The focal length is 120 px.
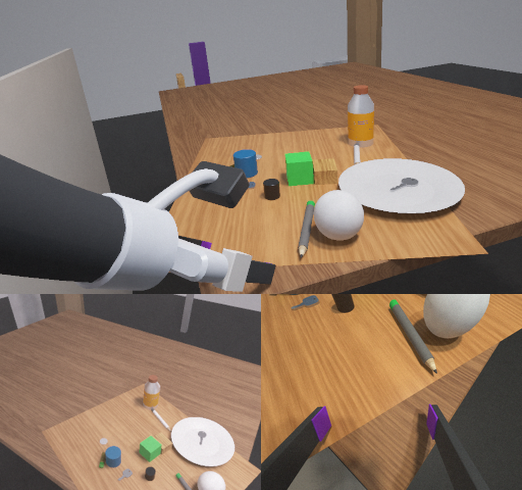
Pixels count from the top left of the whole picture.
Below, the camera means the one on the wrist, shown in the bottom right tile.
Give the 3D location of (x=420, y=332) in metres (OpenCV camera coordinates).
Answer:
(0.041, -0.083, 0.172)

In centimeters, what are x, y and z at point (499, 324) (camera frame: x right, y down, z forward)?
(15.4, -9.6, 17.5)

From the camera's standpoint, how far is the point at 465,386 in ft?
0.453

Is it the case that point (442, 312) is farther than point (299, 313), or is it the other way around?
point (299, 313)

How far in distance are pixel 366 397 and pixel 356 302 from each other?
0.169 metres

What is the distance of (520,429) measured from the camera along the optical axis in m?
0.962

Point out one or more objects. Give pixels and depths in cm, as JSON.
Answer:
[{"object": "marker", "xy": [413, 335], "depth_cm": 15.4}, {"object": "cylinder", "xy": [344, 302], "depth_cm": 17.8}, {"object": "key", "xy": [307, 302], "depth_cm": 19.9}, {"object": "ball", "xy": [454, 312], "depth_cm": 11.9}]

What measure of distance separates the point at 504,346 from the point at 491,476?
49.72 inches

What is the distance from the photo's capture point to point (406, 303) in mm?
198

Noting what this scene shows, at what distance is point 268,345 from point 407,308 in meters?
0.207

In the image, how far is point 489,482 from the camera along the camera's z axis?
2.730 feet

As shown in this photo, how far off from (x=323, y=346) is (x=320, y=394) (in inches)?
2.83

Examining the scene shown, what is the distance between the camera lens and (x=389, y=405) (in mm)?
131

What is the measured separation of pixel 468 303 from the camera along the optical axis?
0.113 meters

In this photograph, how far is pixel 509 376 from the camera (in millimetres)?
1150

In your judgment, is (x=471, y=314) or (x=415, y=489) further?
(x=415, y=489)

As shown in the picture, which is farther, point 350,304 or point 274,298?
point 274,298

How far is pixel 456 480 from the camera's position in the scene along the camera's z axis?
67 mm
